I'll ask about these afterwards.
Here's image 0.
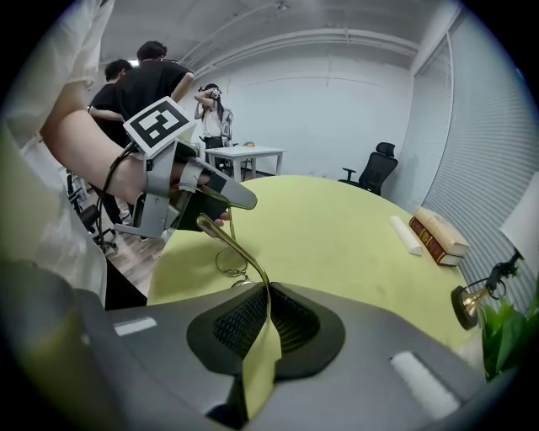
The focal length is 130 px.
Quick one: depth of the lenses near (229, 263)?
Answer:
approx. 20.6 centimetres
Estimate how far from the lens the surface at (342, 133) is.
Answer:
approx. 172.4 centimetres
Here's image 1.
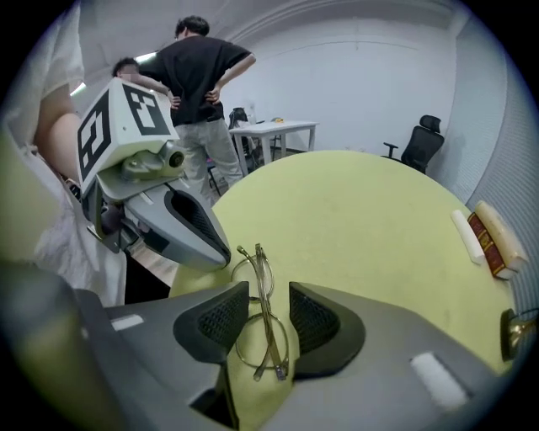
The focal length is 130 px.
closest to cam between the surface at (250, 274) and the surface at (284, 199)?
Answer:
the surface at (250, 274)
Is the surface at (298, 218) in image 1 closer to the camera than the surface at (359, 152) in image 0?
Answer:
yes
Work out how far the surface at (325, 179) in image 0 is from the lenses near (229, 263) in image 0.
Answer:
approx. 69.1 centimetres
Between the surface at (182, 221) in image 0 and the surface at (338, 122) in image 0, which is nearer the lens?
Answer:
the surface at (182, 221) in image 0
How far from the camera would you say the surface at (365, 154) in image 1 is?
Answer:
approx. 47.5 centimetres
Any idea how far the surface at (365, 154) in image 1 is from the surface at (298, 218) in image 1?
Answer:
approx. 56.0 centimetres
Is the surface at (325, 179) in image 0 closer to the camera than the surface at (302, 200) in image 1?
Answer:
no
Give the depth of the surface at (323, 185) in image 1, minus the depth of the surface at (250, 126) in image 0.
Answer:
-233.3 centimetres
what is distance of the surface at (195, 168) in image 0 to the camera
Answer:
approx. 12.4 centimetres
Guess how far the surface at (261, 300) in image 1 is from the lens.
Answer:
approx. 12.9 centimetres
